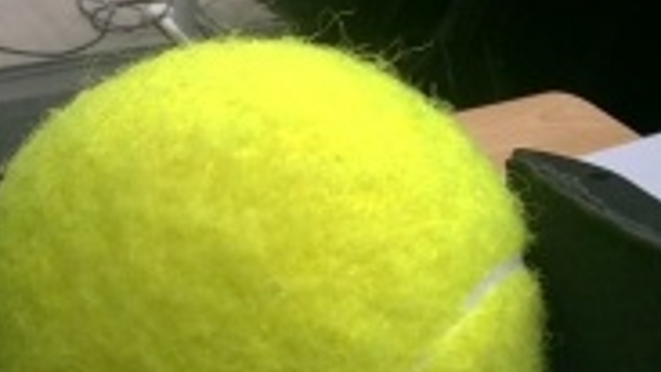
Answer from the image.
Can you tell if point (254, 157) is more than 20cm away from the camera?
[a] Yes [b] No
Answer: b
distance from camera to point (391, 131)?
[a] 33.4cm [b] 17.3cm [c] 4.6cm [d] 8.9cm
Answer: d
What is the depth value of point (648, 171)?
[a] 32.1cm [b] 60.9cm
Answer: b
Is point (453, 265) more distant from the camera than 10cm?
[a] No [b] Yes
Answer: a
Can you tell how far point (218, 272) is from the camera?
[a] 3.0cm [b] 4.8cm [c] 7.6cm
Answer: c
What's the camera depth reading for point (648, 326)?
[a] 8.8cm [b] 19.1cm
Answer: a
